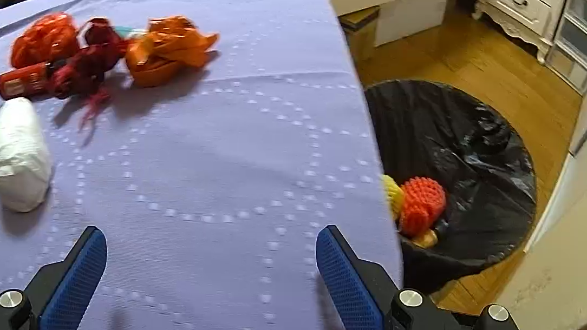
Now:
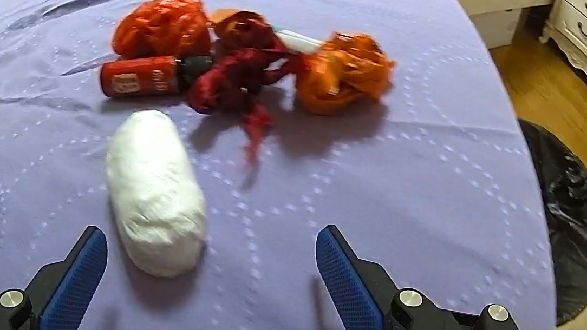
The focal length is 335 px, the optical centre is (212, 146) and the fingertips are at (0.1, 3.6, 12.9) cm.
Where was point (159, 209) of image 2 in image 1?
[6, 153]
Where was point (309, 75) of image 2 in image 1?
[126, 55]
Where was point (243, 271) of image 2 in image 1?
[71, 201]
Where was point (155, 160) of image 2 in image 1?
[10, 126]
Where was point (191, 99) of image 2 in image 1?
[51, 90]
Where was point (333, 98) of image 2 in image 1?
[145, 68]
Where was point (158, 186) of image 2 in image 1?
[7, 140]
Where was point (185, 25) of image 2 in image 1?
[54, 37]
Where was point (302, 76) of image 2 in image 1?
[126, 58]
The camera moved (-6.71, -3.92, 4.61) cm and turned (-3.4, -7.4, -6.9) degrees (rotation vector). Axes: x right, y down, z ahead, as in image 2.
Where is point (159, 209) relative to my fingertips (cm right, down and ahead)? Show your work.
Match in image 1: (6, 153)
Lens distortion: too large to triangulate
Estimated depth ≈ 11.5 cm
Right of the camera = (x − centre x) × depth ÷ focal length = (159 − 212) × 11.5 ÷ 335 = -1.8 cm
Down from the camera = (y − centre y) × depth ÷ focal length = (209 − 146) × 11.5 ÷ 335 = 2.2 cm
From the fingertips = (right, down, depth) − fingertips = (-1.8, 2.2, 11.5) − (0.1, 3.6, 12.9) = (-1.9, -1.4, -1.4) cm
Is that point where the fingertips would close? maybe
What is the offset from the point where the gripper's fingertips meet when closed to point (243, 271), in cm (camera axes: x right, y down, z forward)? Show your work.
Match in image 1: (71, 201)
Lens distortion: too large to triangulate
Estimated depth ≈ 12.8 cm
Right of the camera ≈ 1.3 cm
Down from the camera ≈ 5.0 cm
From the fingertips = (right, down, depth) − fingertips = (1.3, 5.0, 12.8) − (0.1, 3.6, 12.9) = (1.2, 1.4, -0.1) cm
Is that point where the fingertips would close? maybe
